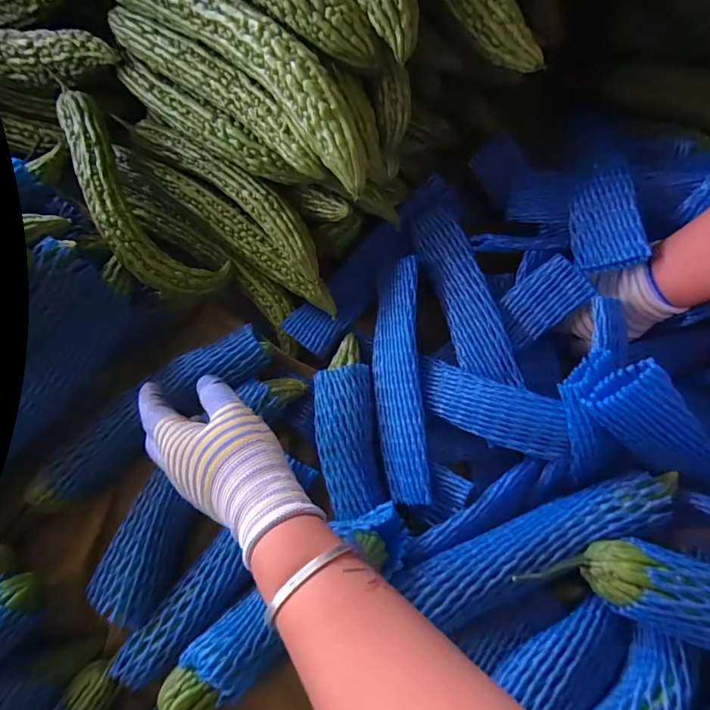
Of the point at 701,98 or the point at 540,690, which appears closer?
the point at 540,690

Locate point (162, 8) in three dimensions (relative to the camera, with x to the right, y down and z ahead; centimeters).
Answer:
(-16.5, -29.6, 36.6)

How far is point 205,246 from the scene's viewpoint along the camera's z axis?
1.538 feet

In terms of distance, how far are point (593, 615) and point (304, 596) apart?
10.72 inches

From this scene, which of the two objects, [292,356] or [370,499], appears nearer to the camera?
[370,499]

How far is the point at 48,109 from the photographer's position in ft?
1.68

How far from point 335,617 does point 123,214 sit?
1.257ft

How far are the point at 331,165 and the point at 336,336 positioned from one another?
0.576ft

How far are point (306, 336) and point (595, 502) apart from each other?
0.988ft

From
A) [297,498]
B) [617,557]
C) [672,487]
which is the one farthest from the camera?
[672,487]

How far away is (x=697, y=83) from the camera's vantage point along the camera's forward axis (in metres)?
0.42

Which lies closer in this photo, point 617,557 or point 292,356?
point 617,557

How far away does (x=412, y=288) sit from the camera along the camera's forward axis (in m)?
0.42

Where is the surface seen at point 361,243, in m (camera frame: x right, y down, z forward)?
(0.007, -0.122, 0.467)

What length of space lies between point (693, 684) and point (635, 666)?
1.44 inches

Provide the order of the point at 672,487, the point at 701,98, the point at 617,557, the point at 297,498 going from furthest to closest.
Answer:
the point at 701,98, the point at 672,487, the point at 617,557, the point at 297,498

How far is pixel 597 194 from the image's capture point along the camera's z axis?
376 millimetres

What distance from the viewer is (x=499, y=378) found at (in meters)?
0.40

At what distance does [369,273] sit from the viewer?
1.519 ft

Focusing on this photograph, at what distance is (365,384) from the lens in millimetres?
414

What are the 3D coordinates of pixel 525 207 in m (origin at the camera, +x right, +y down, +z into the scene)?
(0.174, -0.150, 0.436)

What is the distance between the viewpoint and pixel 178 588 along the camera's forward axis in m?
0.39

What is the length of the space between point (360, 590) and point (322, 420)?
0.647ft
